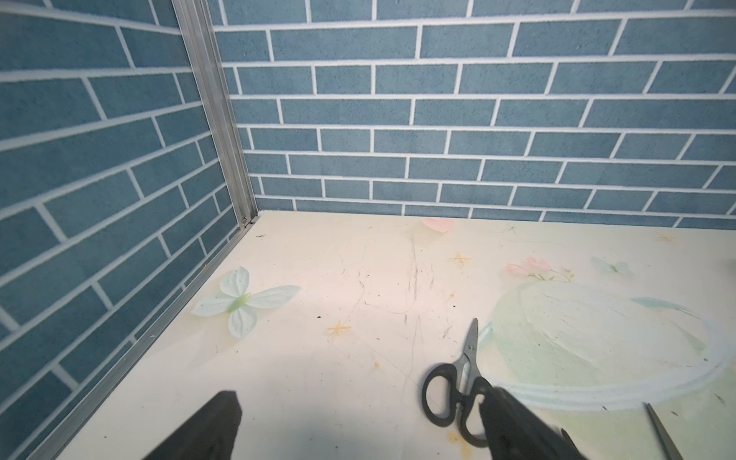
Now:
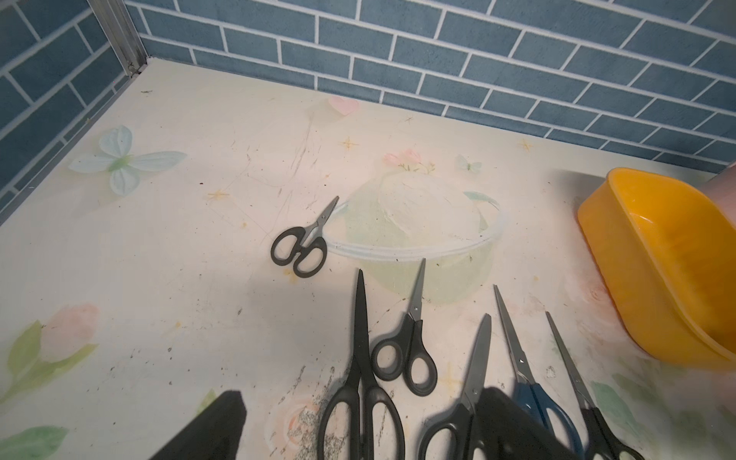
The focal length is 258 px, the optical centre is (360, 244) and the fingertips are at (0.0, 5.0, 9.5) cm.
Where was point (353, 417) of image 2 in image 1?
out of view
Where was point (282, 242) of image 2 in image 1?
[431, 388]
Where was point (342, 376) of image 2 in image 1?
out of view
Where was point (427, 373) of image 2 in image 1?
out of view
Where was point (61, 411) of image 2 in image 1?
out of view
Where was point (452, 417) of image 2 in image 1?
out of view
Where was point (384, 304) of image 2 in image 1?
out of view
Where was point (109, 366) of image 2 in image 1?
out of view
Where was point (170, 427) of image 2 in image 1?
out of view
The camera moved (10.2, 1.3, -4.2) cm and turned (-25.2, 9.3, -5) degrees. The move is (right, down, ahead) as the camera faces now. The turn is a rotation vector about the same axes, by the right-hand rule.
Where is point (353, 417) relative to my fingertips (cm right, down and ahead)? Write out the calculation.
Match in image 1: out of view, so can't triangulate
Depth: about 21.5 cm
Right of the camera: about -0.6 cm
Down from the camera: about 13.5 cm
From the fingertips = (right, down, depth) - fingertips = (-0.6, 13.5, 21.5) - (0.0, 5.0, 9.5) = (-0.6, 8.5, 12.0) cm
Would closing now pinch that exact spot? no
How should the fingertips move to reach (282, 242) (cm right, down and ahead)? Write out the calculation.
Match in image 1: (431, 388)
Lens distortion: small
Without the rotation = (431, 388) rotated by (25.2, -9.3, 5) degrees = (375, 263)
Disparity in x = 375 - 282 = 93 px
Pixels from centre = 375 - 360 = 15 px
Depth = (focal length * move right - pixels from centre * move ahead) / disparity = (258 * 10.2 - 15 * (-4.2)) / 93 = (2631.6 - (-63)) / 93 = 2694.6 / 93 = 29.0 cm
Right of the camera = (x - centre x) * depth / focal length = (282 - 360) * 29.0 / 258 = -8.8 cm
Down from the camera = (y - centre y) * depth / focal length = (242 - 244) * 29.0 / 258 = -0.2 cm
From the fingertips = (right, down, depth) - fingertips = (-8.8, -0.2, 29.0) - (0.0, 5.0, 9.5) = (-8.8, -5.2, 19.5) cm
Would closing now pinch that exact spot? no
